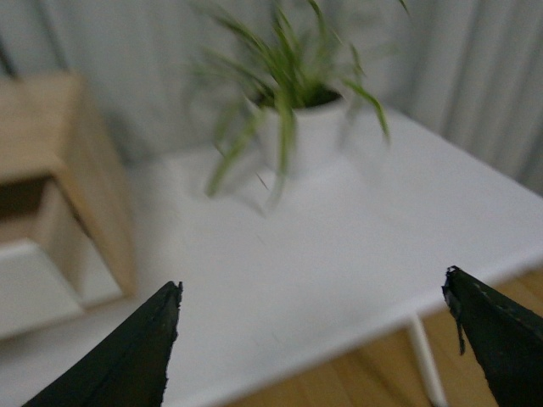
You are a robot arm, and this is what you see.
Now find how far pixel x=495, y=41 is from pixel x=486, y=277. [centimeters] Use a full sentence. The actual distance between pixel x=486, y=277 and pixel x=495, y=41 is close to 53.1cm.
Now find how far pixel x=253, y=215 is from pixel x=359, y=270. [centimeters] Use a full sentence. The actual distance between pixel x=359, y=270 and pixel x=253, y=215 is close to 18.8cm.
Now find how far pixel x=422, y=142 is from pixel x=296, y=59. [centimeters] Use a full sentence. The actual distance between pixel x=296, y=59 and pixel x=422, y=142 is close to 32.5cm.
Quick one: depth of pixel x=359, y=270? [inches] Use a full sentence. Relative to the camera, pixel x=359, y=270 sits at a depth of 17.8in.
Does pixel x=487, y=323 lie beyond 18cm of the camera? No.
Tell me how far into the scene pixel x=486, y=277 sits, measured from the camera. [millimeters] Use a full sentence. Along the camera's viewing axis, pixel x=486, y=277 is 435mm out.
